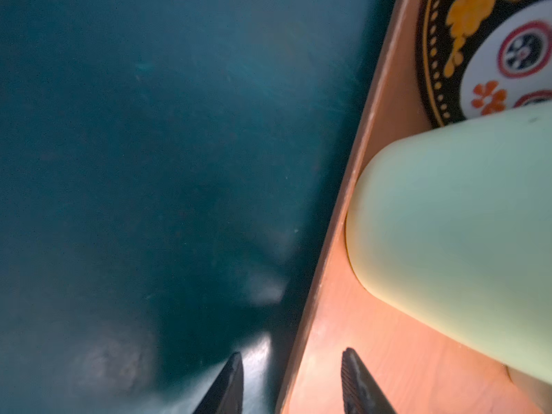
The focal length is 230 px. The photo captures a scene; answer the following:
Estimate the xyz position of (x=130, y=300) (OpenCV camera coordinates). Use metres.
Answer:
(-0.054, 0.033, 0.088)

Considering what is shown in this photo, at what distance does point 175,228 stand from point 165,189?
0.01 meters

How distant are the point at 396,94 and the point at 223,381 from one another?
12.9cm

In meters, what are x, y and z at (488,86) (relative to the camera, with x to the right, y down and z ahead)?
(0.091, -0.048, 0.096)

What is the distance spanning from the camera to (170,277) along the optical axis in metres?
0.09

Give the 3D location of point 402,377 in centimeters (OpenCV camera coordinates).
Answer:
(7.8, 9.8, 13.0)

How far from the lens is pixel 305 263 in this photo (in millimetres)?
106

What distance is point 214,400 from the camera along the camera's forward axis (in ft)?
0.22

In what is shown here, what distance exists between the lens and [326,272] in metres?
0.10

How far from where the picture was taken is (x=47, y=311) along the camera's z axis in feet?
0.27

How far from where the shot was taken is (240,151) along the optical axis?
0.313 feet

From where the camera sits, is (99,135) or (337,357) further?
(337,357)

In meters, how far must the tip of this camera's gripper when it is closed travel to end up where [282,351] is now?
0.02

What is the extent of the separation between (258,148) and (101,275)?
0.07 metres

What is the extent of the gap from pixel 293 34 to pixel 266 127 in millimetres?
37

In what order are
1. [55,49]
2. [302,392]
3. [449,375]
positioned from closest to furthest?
[55,49]
[302,392]
[449,375]

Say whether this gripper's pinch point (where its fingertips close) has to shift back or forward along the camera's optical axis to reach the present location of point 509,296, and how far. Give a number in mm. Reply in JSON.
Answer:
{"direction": "back", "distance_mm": 38}

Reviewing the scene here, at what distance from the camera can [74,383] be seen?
0.08m

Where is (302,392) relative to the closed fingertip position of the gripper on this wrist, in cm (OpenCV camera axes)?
(0.7, 2.7, 1.5)

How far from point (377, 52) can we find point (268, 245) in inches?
3.89

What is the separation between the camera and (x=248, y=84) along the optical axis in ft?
0.31

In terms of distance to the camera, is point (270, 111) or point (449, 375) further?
point (449, 375)

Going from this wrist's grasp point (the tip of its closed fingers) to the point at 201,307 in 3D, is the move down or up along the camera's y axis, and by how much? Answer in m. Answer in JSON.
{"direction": "up", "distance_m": 0.019}

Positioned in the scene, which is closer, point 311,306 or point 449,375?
point 311,306

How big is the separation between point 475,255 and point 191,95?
0.10 metres

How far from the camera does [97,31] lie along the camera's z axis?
82mm

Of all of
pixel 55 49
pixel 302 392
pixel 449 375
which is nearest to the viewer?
pixel 55 49
